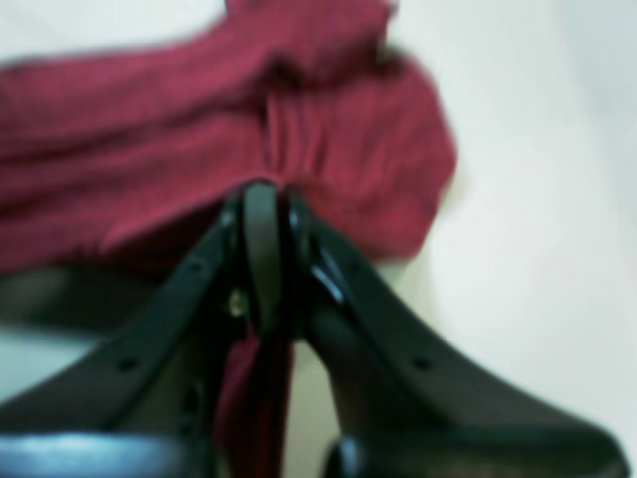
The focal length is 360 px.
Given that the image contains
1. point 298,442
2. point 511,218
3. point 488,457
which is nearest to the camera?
point 488,457

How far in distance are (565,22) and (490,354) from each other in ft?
0.966

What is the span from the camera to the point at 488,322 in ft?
0.641

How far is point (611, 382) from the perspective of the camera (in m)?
0.183

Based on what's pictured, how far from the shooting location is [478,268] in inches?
8.25

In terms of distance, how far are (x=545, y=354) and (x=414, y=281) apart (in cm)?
6.9

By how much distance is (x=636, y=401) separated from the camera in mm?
180

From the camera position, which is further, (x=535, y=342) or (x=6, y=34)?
(x=6, y=34)

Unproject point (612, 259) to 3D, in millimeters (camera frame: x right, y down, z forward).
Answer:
(158, 11, 214)

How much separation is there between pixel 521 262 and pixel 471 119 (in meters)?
0.109

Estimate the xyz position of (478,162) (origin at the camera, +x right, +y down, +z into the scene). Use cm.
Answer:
(10.1, -4.9, 24.5)

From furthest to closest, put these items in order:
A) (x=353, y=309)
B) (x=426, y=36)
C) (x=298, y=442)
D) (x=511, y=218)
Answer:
1. (x=426, y=36)
2. (x=511, y=218)
3. (x=298, y=442)
4. (x=353, y=309)

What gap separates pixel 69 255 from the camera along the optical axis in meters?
0.185

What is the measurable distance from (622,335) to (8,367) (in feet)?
1.023

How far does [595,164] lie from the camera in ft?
0.809

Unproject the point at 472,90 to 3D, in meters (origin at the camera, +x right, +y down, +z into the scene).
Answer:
(0.111, -0.108, 0.279)

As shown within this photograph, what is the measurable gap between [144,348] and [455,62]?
12.36 inches

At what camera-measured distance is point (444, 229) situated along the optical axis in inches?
8.61

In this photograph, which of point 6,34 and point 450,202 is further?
point 6,34

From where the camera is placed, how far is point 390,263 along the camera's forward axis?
0.196 metres

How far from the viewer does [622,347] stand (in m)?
0.191

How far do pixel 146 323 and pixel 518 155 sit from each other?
0.253 metres

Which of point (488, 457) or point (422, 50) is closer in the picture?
point (488, 457)
